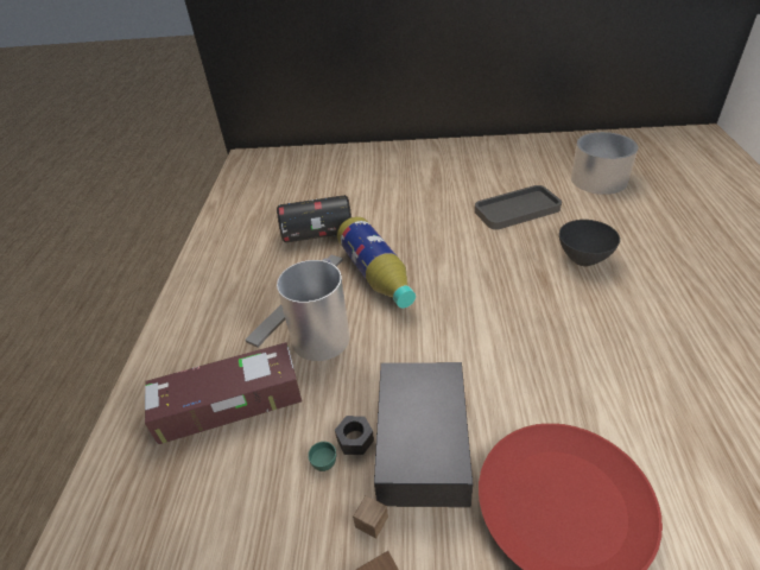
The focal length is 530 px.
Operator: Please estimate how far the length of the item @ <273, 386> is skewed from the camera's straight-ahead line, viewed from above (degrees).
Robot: 75
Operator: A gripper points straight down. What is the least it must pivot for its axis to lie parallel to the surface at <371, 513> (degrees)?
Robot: 90
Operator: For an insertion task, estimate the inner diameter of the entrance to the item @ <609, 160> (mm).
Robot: 94
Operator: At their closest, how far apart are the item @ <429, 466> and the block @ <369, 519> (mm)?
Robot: 4
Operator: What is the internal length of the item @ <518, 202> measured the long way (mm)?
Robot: 133
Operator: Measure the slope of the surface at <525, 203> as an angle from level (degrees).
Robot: 0
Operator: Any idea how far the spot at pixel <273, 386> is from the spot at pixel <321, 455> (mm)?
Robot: 98
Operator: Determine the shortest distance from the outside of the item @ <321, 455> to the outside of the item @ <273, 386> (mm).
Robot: 72
